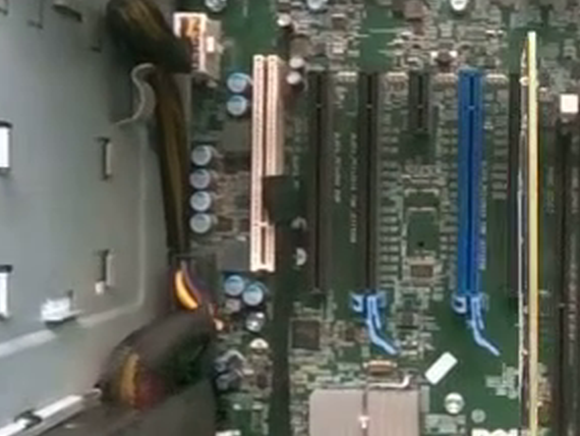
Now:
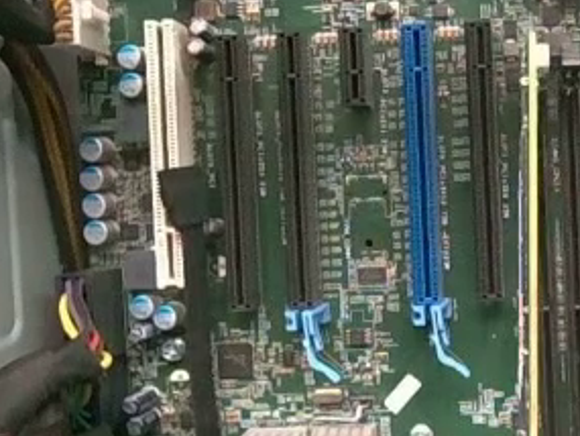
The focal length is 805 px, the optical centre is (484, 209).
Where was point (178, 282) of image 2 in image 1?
[268, 267]
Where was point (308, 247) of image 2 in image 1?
[372, 245]
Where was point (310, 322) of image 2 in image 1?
[373, 305]
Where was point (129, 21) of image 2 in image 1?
[235, 52]
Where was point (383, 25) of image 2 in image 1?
[443, 69]
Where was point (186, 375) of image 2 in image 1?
[264, 343]
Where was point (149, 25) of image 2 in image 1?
[258, 59]
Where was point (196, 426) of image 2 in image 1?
[271, 385]
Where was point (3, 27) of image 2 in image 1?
[159, 59]
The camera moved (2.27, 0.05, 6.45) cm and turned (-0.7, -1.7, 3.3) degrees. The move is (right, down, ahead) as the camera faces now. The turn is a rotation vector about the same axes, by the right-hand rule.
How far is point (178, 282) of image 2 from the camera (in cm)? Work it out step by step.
In image 1: (268, 267)
Lens distortion: small
Without the rotation = (268, 267) rotated by (0.7, 1.7, -3.3) degrees = (297, 268)
Shift in x = 297 − 178 = 119 px
Pixels from centre = 297 − 484 = -187 px
Depth = (focal length × move right − pixels from centre × move ahead) / shift = (805 × 2.27 − (-187) × 6.45) / 119 = (1827.35 − (-1206.15)) / 119 = 3033.5 / 119 = 25.5 cm
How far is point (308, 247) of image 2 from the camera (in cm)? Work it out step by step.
In image 1: (372, 245)
Lens distortion: small
Without the rotation = (372, 245) rotated by (0.7, 1.7, -3.3) degrees = (398, 241)
Shift in x = 398 − 308 = 90 px
Pixels from centre = 398 − 484 = -86 px
Depth = (focal length × move right − pixels from centre × move ahead) / shift = (805 × 2.27 − (-86) × 6.45) / 90 = (1827.35 − (-554.7)) / 90 = 2382.05 / 90 = 26.5 cm
